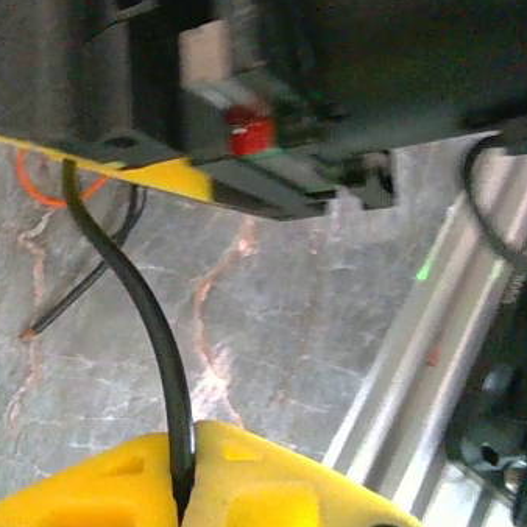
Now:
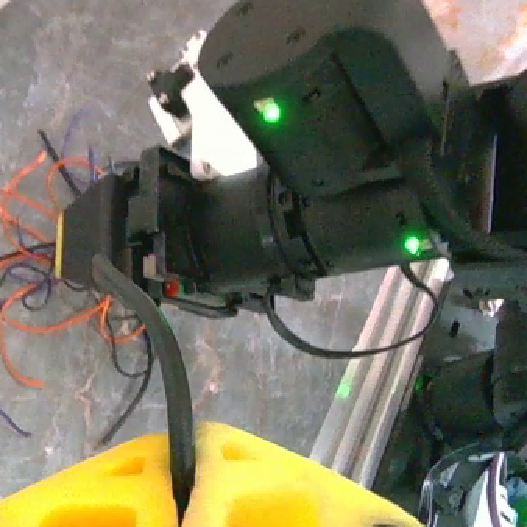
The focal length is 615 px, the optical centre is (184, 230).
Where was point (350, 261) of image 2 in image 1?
moved
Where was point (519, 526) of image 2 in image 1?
out of view
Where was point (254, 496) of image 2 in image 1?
on the gripper
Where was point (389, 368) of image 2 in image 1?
[494, 242]
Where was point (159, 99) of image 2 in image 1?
out of view
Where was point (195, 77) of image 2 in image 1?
out of view
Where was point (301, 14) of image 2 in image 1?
out of view
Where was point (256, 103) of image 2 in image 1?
out of view
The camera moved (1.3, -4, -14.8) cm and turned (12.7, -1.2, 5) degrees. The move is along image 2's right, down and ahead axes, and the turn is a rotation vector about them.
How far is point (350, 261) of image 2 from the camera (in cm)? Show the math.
Same point in image 1: it moved, so can't triangulate
Estimated depth: about 24.9 cm
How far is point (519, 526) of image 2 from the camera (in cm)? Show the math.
Same point in image 1: out of view, so can't triangulate
Estimated depth: about 41.0 cm
